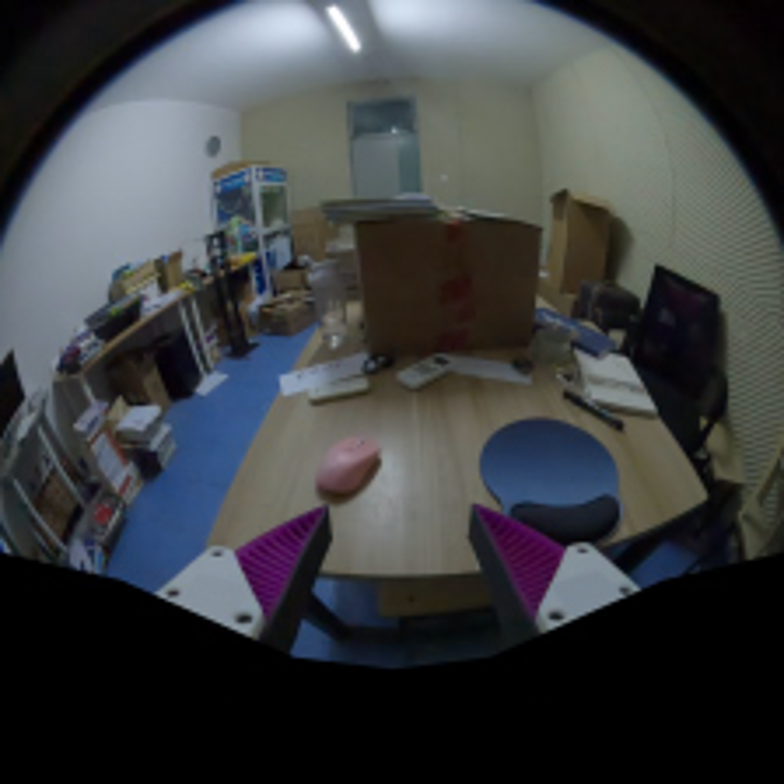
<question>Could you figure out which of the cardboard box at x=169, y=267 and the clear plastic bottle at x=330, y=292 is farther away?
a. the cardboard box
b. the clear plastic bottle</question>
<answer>a</answer>
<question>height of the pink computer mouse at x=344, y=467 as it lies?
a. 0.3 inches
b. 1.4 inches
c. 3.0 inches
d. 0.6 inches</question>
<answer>b</answer>
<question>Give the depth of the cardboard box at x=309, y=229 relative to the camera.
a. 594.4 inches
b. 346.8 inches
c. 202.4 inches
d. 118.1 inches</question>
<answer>d</answer>
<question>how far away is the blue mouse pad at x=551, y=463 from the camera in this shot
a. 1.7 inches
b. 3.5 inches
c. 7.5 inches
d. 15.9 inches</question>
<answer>d</answer>
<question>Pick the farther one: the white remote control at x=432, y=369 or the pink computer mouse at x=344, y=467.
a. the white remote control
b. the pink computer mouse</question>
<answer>a</answer>
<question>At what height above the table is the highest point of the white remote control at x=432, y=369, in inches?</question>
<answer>0.7 inches</answer>
